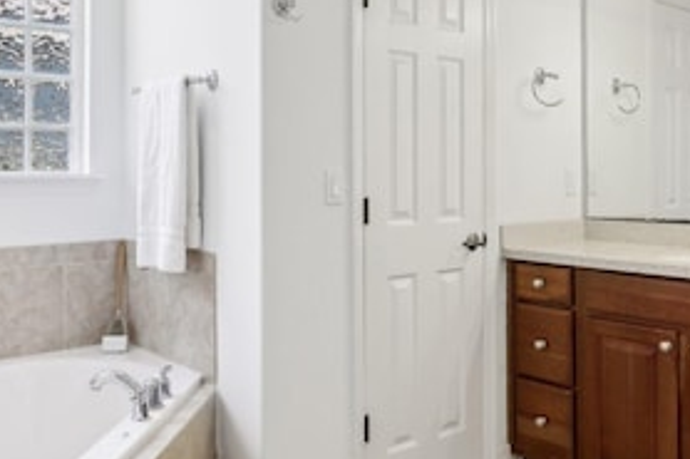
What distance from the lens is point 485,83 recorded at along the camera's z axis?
2.80 meters

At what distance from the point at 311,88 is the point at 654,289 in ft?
4.29

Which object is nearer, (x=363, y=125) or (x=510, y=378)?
(x=363, y=125)

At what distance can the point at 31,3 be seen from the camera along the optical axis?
2.76 m

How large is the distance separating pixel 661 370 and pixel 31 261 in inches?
89.9

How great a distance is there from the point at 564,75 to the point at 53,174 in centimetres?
216

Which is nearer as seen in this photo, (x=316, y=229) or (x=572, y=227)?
(x=316, y=229)

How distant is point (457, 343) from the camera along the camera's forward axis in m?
2.78

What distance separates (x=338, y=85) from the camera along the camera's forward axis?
2333 mm

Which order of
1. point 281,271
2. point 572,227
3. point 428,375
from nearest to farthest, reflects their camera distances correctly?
point 281,271, point 428,375, point 572,227

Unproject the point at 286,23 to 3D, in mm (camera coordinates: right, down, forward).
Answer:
(-183, -643, 2183)

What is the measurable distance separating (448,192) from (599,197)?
0.87 meters

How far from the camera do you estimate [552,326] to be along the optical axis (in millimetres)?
2788

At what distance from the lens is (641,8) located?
118 inches

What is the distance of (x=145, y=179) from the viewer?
8.17ft

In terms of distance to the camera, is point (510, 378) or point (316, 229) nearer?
point (316, 229)

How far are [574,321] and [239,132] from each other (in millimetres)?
1404

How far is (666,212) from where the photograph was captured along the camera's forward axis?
301 centimetres

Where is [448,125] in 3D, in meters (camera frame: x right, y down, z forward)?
(0.38, -0.40, 2.68)

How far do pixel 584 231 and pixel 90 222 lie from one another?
210 centimetres

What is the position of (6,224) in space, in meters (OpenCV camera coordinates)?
(-1.30, -0.03, 2.71)

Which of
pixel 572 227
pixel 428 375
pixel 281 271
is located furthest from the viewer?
pixel 572 227

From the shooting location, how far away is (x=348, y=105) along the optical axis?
7.76ft
